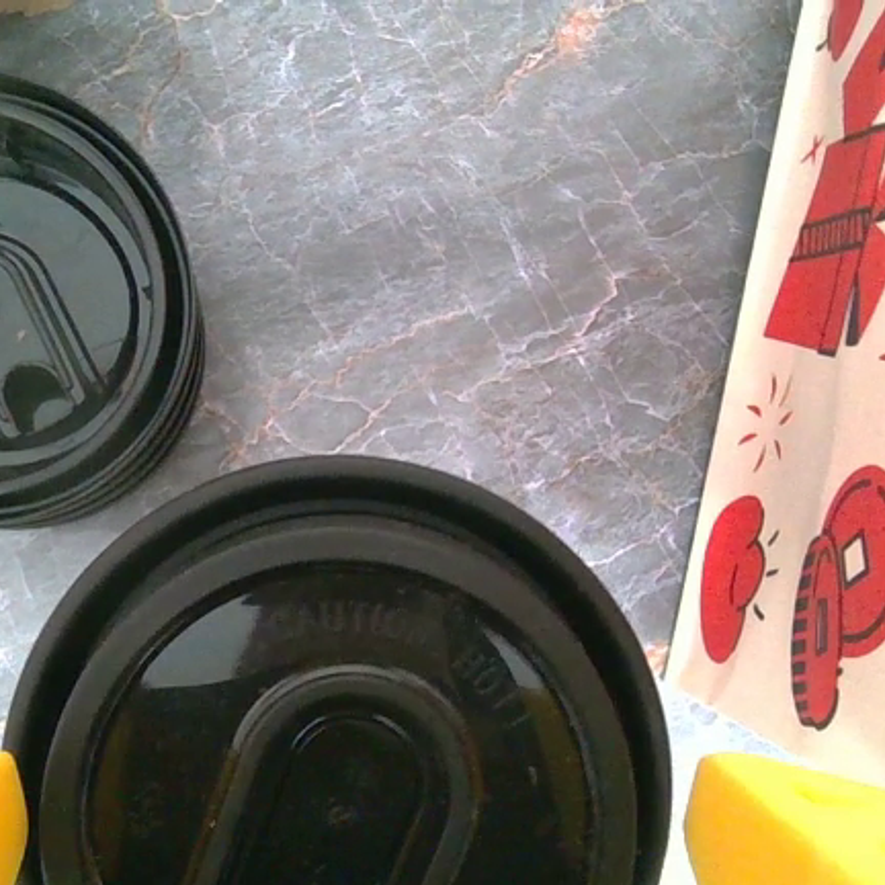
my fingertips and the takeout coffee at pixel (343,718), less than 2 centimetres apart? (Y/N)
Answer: Y
